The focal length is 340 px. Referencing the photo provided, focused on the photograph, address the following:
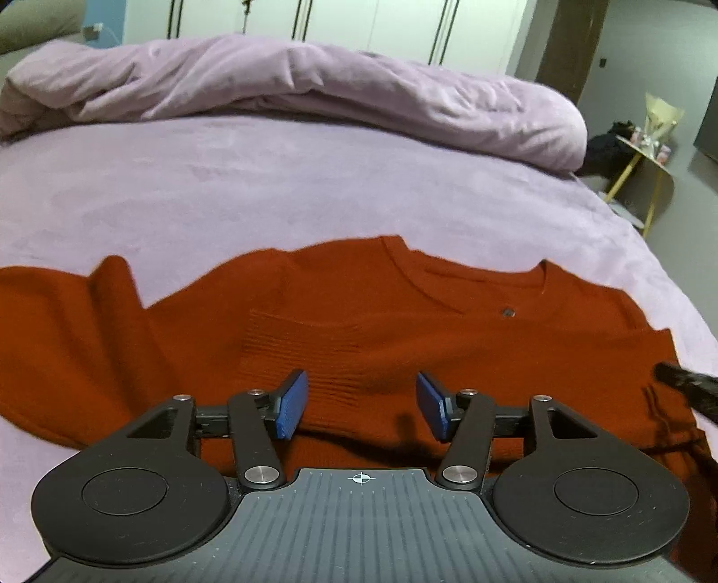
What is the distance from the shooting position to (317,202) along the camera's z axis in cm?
34.8

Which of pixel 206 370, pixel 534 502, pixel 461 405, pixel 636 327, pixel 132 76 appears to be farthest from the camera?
pixel 132 76

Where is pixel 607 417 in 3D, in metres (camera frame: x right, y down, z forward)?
(0.184, 0.089, 0.188)

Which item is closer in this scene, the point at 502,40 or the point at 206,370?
the point at 206,370

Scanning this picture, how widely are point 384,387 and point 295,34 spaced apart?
6.550ft

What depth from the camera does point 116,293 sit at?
0.163 m

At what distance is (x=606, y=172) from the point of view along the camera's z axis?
1.684 meters

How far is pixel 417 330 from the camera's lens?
0.716ft

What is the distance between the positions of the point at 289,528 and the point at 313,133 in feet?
1.933

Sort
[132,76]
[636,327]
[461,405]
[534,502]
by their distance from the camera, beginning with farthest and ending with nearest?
1. [132,76]
2. [636,327]
3. [461,405]
4. [534,502]

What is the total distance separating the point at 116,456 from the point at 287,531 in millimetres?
45

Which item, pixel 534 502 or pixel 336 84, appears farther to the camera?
pixel 336 84

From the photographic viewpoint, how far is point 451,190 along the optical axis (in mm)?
443

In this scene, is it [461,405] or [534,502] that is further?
[461,405]

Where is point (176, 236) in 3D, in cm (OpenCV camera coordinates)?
(-16.3, -5.5, 26.6)

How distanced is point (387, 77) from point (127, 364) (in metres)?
0.638

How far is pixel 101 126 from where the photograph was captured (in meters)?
0.489

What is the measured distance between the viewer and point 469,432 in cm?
7.9

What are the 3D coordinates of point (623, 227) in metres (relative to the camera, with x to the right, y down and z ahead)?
(0.560, -0.149, 0.536)

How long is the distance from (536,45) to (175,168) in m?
4.013

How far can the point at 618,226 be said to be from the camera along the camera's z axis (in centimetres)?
52.7

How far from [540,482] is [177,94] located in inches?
30.15

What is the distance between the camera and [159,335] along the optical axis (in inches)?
7.23
